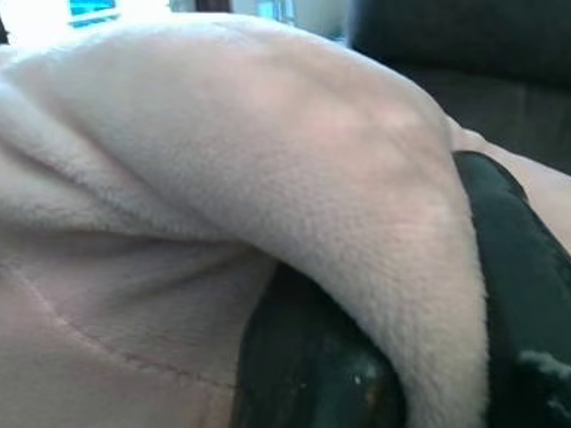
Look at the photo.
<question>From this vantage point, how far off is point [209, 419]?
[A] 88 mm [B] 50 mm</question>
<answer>A</answer>
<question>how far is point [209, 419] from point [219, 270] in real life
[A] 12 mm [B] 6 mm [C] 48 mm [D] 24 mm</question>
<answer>D</answer>
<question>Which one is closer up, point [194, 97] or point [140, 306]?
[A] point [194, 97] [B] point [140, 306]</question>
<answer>A</answer>
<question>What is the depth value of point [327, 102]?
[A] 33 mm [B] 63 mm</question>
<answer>B</answer>
